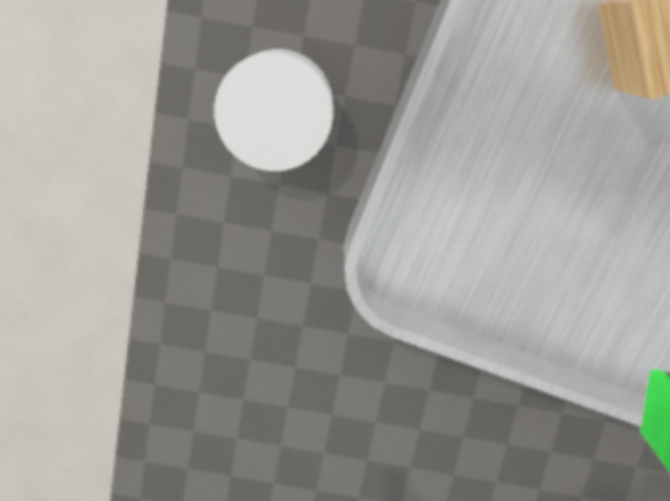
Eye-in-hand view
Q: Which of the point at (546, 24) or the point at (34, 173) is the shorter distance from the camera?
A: the point at (546, 24)
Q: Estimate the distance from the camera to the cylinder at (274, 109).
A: 28.3 cm
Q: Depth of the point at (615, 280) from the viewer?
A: 33.4 cm
